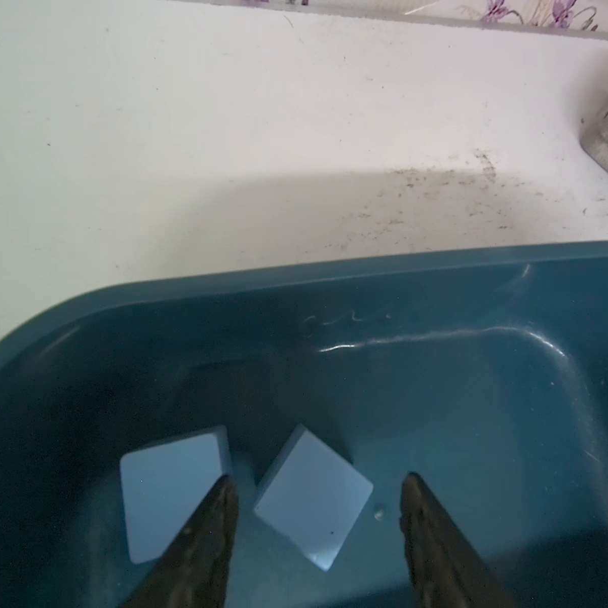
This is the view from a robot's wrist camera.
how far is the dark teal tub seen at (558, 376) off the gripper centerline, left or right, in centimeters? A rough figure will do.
Right: 12 centimeters
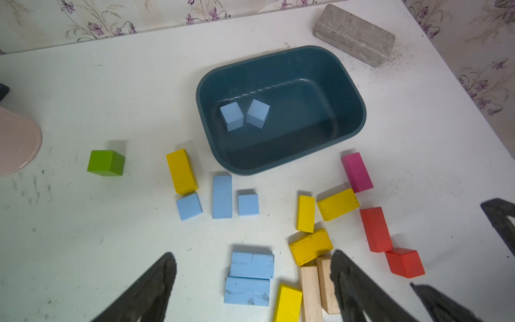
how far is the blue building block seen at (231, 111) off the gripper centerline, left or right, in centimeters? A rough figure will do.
Left: 4 centimeters
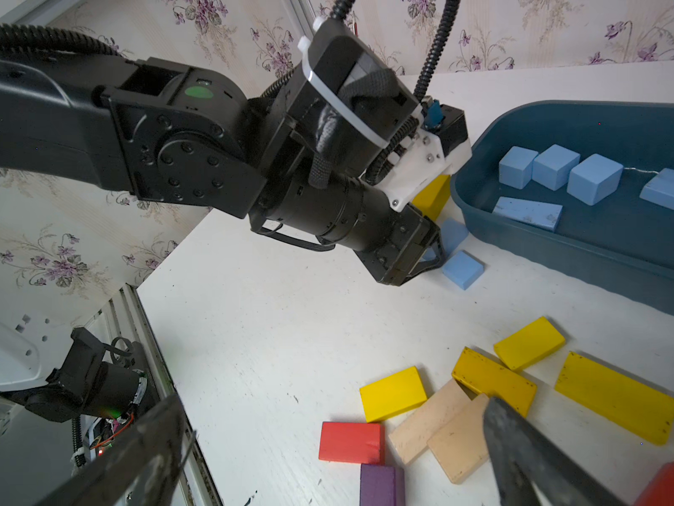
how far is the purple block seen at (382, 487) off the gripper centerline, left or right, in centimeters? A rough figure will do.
Right: 4 centimeters
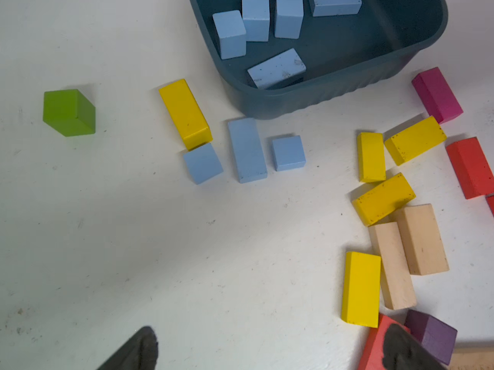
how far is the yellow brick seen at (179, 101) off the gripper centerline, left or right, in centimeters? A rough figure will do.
Left: 9 centimeters
